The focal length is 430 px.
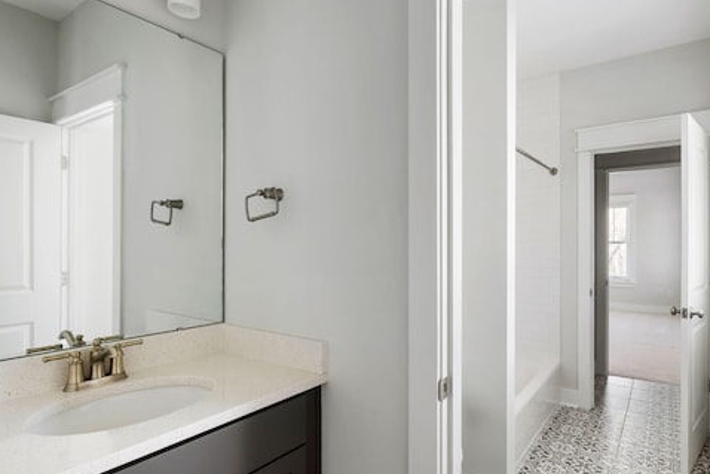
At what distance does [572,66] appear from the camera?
3.32 m

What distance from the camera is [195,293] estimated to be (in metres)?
1.72

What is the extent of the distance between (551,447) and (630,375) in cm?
203

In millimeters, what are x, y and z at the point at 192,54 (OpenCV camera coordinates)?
(-608, -692, 1725)

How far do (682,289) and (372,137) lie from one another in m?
2.04

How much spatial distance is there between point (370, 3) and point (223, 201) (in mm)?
915

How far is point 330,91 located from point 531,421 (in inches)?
94.7

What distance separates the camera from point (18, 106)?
1373 mm

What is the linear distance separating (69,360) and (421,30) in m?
1.43

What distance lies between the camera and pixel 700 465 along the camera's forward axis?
2.28 metres

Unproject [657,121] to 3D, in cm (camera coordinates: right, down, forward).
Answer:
(220, -84, 293)

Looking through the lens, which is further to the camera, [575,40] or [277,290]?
[575,40]

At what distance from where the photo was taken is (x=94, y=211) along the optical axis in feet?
4.97

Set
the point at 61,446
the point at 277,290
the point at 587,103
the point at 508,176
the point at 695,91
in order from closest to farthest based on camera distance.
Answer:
the point at 61,446, the point at 277,290, the point at 508,176, the point at 695,91, the point at 587,103

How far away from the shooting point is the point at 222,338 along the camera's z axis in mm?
1761

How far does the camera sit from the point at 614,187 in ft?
25.7

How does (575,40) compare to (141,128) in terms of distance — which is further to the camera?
(575,40)

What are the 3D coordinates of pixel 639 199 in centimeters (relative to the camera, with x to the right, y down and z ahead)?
(533, -69, 752)

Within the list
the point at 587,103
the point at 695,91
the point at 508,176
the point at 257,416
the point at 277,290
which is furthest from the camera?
the point at 587,103

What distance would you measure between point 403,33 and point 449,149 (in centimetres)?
38

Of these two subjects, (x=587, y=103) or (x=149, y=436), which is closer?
(x=149, y=436)

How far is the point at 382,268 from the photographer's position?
130 centimetres

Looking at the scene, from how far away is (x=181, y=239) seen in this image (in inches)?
66.6
